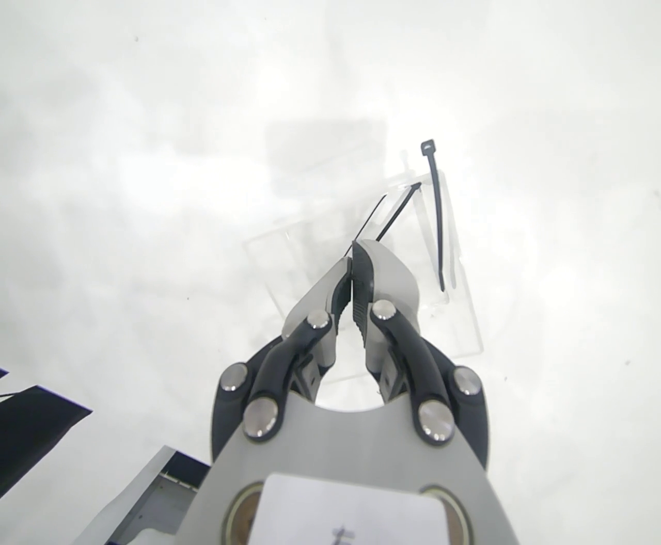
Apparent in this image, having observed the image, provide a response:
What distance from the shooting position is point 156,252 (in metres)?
0.161

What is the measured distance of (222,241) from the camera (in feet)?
0.502

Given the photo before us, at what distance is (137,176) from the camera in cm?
14.3

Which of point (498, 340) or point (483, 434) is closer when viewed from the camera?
point (483, 434)

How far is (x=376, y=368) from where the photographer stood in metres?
0.089

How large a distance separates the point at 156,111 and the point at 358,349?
0.196 meters

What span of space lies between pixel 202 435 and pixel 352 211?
0.883 ft

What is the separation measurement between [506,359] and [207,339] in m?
0.229

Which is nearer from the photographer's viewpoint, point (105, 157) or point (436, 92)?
point (436, 92)

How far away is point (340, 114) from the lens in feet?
0.398

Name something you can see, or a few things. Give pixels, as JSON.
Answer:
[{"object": "black zip tie", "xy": [439, 217]}, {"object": "clear block", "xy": [459, 330]}]

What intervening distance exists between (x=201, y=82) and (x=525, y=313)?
0.236 metres

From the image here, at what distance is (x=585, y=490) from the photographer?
0.660 ft

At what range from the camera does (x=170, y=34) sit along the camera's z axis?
0.116 m

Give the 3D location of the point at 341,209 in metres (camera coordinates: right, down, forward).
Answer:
(-0.005, -0.027, 0.139)

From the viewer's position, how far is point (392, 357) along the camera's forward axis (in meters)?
0.076

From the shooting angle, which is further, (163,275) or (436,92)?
(163,275)

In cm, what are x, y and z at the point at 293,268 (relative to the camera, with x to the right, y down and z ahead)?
(-3.9, 0.9, 15.6)
